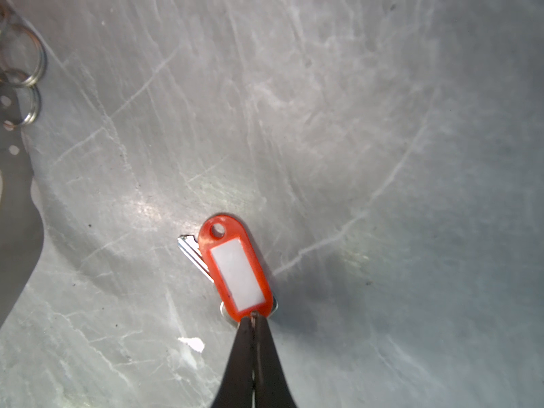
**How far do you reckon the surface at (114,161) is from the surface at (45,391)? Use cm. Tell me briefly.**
Measured in 3D, the distance from the surface at (114,161) to the surface at (45,391) is 14.2 cm.

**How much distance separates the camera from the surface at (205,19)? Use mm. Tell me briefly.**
Along the camera's viewing axis, the surface at (205,19) is 83 mm out.

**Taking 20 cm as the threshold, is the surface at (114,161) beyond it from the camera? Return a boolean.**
false

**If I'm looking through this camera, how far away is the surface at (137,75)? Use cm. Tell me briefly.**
Along the camera's viewing axis, the surface at (137,75) is 8.8 cm out.

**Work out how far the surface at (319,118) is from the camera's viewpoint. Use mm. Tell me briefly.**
The surface at (319,118) lies at roughly 89 mm from the camera.

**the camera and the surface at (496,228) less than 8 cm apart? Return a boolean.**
false

